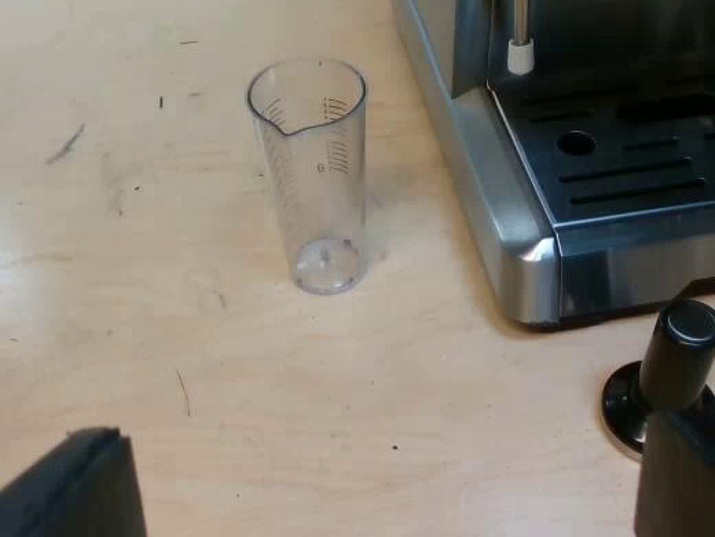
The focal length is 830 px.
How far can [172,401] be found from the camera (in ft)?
1.288

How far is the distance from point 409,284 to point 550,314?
3.08 inches

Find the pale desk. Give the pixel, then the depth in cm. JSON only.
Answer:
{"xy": [50, 287], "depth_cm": 44.5}

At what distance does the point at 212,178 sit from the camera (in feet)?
1.631

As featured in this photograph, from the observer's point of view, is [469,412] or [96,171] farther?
[96,171]

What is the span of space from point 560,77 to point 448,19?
0.224ft

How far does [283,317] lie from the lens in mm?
424

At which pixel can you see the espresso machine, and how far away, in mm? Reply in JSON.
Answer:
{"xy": [531, 218], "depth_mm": 386}

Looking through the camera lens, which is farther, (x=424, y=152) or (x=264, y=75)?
(x=424, y=152)

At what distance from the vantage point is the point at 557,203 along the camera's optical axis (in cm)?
38.9

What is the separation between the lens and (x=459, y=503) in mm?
351

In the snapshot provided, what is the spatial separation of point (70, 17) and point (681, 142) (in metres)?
0.440

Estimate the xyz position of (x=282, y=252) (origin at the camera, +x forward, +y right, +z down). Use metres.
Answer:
(0.454, -0.041, -0.009)

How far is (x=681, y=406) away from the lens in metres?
0.344

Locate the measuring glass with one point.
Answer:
[311, 176]

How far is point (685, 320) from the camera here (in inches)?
12.76

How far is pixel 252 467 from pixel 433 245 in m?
0.158

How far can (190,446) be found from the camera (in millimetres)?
376

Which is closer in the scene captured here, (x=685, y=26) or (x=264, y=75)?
(x=264, y=75)

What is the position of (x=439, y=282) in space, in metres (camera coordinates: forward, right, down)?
(0.434, 0.043, 0.008)
